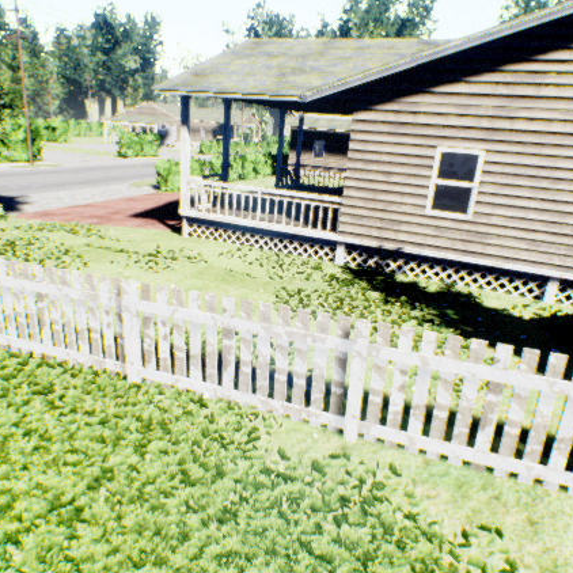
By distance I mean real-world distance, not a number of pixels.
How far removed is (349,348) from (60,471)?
8.60ft

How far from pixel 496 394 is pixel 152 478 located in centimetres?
291

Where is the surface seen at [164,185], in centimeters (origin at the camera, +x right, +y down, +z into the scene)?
(-723, -604, 2528)

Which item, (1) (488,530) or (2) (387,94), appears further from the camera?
(2) (387,94)

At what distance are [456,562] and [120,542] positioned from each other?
2293 mm

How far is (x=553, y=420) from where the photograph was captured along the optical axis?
15.8 ft

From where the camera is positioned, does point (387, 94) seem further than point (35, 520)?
Yes

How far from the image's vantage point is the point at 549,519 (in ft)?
11.5

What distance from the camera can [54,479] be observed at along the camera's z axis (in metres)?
3.42

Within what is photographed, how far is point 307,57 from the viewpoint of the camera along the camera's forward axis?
13.2 metres

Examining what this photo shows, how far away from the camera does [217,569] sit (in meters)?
2.83

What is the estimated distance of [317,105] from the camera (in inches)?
538

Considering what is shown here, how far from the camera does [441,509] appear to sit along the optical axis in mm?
3510

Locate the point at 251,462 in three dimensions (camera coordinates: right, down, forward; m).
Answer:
(-0.30, 1.49, 3.76)

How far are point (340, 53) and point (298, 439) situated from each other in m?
12.8

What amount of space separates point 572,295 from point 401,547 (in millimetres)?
9216

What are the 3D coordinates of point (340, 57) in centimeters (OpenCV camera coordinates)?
(160, -695, 1293)

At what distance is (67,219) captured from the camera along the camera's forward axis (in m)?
16.6

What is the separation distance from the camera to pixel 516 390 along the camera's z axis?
12.0ft

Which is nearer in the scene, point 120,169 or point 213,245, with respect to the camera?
point 213,245

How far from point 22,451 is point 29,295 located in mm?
2005

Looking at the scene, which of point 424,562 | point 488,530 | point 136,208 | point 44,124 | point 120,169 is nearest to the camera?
point 424,562

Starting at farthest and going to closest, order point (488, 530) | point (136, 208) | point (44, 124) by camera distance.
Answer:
1. point (44, 124)
2. point (136, 208)
3. point (488, 530)
